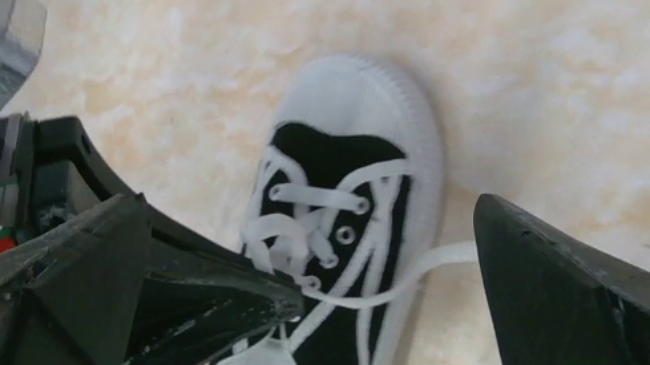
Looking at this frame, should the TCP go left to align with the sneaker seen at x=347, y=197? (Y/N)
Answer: N
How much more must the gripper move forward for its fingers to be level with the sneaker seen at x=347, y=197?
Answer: 7.5 cm
